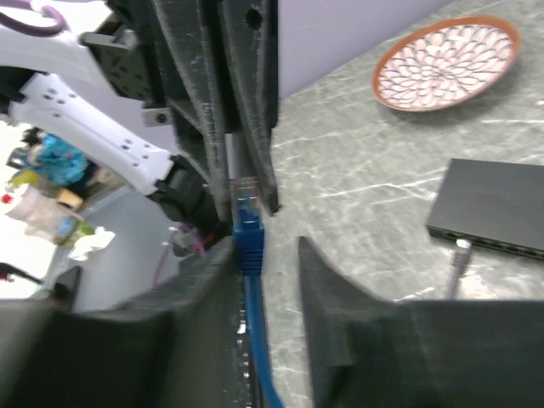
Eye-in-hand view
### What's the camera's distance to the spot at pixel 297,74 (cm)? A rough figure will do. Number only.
73

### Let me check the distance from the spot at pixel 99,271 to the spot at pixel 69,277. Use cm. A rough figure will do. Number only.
9

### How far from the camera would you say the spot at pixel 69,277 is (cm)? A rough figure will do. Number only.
75

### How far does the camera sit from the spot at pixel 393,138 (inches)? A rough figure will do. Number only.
20

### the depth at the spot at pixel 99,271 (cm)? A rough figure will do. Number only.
72

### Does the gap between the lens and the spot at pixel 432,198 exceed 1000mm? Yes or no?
No.

